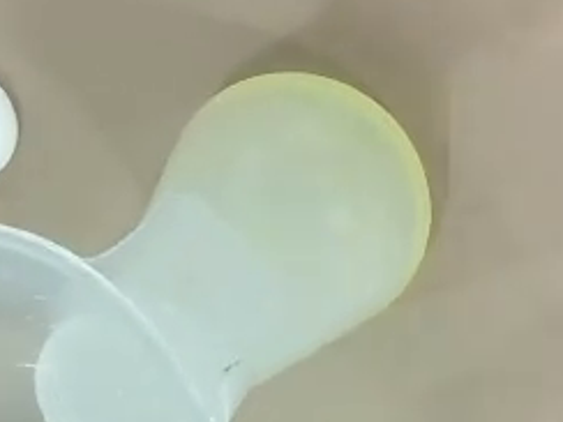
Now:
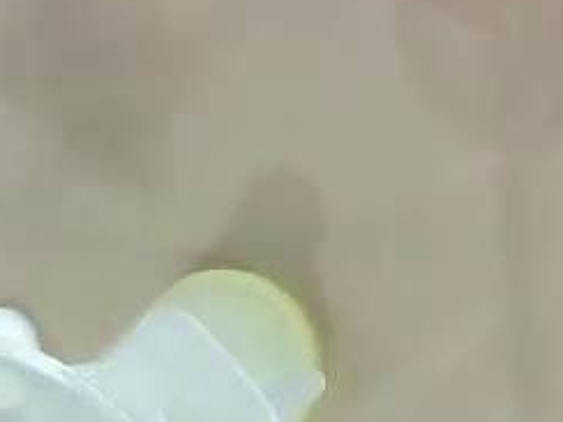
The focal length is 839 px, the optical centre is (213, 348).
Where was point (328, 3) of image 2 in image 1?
out of view
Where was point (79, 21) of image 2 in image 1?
out of view
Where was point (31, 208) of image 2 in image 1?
out of view
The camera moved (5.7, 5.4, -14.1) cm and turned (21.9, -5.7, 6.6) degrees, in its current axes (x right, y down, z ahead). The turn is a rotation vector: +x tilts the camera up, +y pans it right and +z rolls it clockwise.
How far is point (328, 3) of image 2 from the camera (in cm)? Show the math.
In image 1: out of view, so can't triangulate
Depth ~ 41.9 cm
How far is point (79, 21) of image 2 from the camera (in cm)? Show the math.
In image 1: out of view, so can't triangulate
Depth ~ 47.8 cm
